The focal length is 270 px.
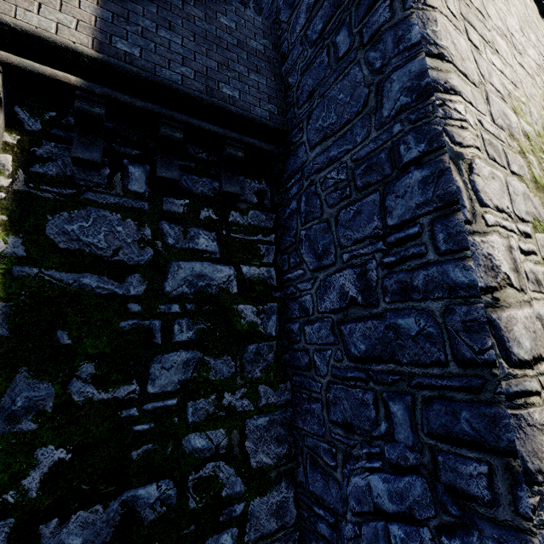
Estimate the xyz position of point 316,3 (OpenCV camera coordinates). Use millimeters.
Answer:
(730, -4419, 4503)

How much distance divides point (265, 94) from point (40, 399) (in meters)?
5.53

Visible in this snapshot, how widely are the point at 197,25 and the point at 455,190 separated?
15.8 ft

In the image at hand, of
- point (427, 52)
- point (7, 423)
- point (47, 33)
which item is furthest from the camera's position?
point (47, 33)

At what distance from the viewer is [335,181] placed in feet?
12.6

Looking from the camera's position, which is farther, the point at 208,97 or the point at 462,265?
the point at 208,97

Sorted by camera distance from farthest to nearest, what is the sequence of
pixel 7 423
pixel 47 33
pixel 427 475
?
pixel 47 33, pixel 7 423, pixel 427 475

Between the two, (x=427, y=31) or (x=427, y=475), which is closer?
(x=427, y=475)

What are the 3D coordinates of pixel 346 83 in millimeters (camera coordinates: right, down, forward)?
(1027, -2606, 3785)

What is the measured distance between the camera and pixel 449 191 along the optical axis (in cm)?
262

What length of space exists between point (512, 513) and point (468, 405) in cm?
76

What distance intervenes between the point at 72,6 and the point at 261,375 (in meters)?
5.63

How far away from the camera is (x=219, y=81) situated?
447cm

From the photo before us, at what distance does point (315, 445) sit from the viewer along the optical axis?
3857 millimetres

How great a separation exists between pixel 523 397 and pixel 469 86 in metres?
3.27

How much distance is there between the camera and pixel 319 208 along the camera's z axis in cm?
410

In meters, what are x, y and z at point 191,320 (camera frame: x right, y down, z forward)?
(-1.15, 0.69, 3.87)

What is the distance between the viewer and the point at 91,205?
355 centimetres

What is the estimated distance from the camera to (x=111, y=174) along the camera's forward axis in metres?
3.77

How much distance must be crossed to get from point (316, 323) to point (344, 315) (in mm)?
581

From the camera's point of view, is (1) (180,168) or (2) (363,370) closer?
(2) (363,370)

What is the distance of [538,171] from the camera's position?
3.85 m

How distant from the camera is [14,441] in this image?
8.93 feet
